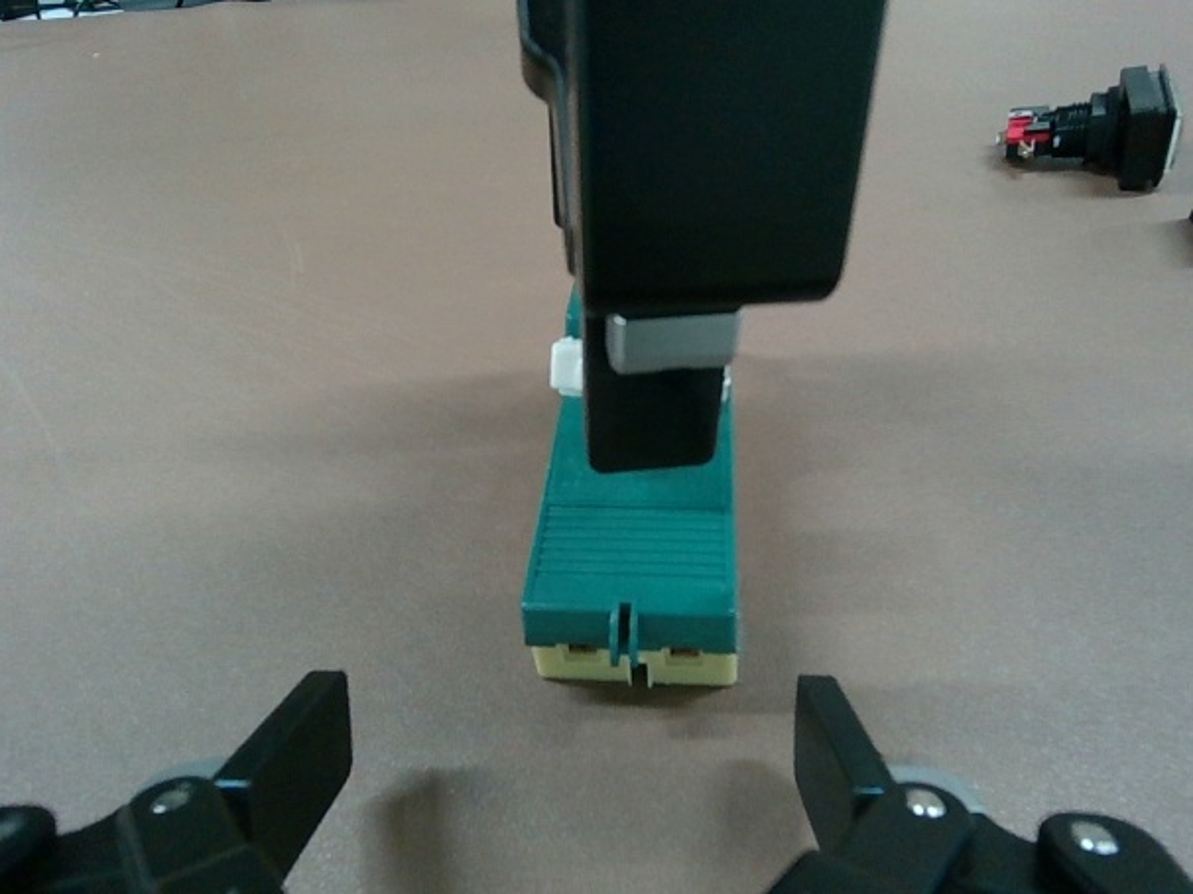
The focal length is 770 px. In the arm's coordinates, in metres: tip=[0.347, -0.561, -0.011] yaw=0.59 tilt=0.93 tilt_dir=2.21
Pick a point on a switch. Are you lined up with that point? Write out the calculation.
Switch: pixel (634, 540)
Spot straight below the gripper: (572, 718)
Gap right in the picture ≈ 0.016 m
Gap up in the picture ≈ 0.023 m
Picture right, in the arm's axes = (cos(yaw), sin(yaw)) = (cos(0.59), sin(0.59)) = (0.831, 0.556)
Picture up, in the arm's axes = (-sin(yaw), cos(yaw)) = (-0.556, 0.831)
Move = gap right × picture right + gap up × picture up = 0.016 × (0.831, 0.556) + 0.023 × (-0.556, 0.831) = (0.001, 0.028) m
Goal = tip + move = (0.347, -0.561) + (0.001, 0.028) = (0.348, -0.533) m
Distance to move = √(0.001² + 0.028²) = 0.028 m
Lined up (within 0.02 m)? 0.028 ≥ 0.02, so no
